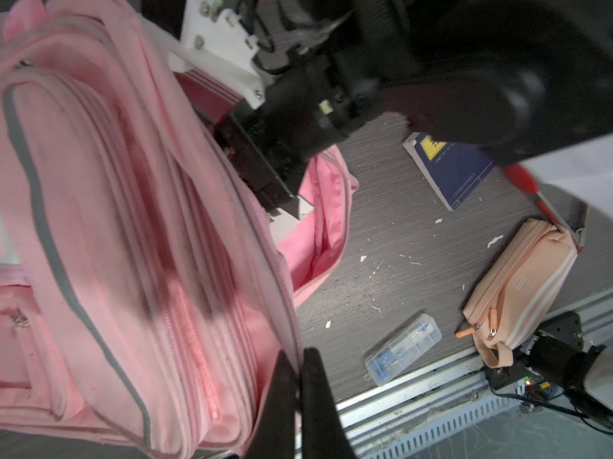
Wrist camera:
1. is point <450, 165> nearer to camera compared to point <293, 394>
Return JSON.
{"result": false}
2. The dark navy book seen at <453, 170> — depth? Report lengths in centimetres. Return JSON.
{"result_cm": 40.1}
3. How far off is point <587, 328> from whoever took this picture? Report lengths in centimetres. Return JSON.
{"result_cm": 50.1}
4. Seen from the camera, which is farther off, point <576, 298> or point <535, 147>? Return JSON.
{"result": "point <576, 298>"}
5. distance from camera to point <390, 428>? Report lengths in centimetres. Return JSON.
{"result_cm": 42.2}
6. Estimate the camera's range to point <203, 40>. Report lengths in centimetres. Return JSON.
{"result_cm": 12.9}
